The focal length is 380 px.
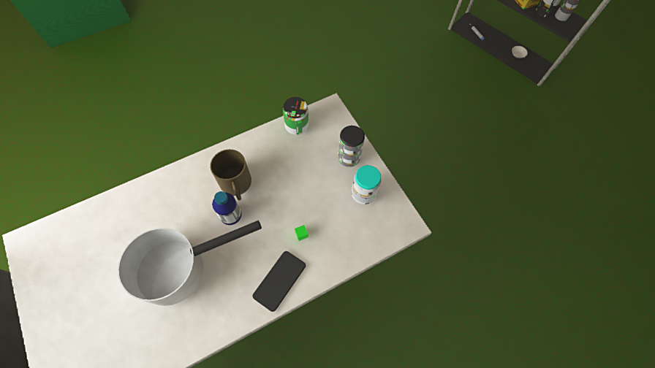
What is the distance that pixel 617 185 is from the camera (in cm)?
180.6

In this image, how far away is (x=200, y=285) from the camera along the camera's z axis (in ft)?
3.138

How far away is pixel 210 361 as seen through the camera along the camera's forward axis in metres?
1.449

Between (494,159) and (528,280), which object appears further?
(494,159)

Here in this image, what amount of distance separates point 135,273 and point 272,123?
55.1 cm

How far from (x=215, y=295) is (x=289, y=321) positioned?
64.0 cm

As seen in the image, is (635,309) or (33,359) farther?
(635,309)

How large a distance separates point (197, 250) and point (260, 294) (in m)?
0.187

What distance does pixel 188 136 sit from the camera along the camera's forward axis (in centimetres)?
186.5

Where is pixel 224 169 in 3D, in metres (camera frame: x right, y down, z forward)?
(-0.289, -0.042, 1.075)

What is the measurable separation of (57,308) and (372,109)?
1.518m

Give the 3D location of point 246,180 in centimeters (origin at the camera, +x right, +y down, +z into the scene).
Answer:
(-21.7, -0.9, 103.3)

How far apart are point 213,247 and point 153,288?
0.655ft

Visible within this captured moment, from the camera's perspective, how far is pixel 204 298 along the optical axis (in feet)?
3.097

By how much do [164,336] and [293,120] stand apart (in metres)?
0.634

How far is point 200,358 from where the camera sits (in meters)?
0.887

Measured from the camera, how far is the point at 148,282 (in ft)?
3.128

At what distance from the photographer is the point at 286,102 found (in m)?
1.080

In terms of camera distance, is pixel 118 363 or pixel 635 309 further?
pixel 635 309

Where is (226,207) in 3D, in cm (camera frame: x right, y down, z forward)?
(-24.8, 5.6, 94.0)

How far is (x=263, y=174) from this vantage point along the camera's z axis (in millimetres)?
1091
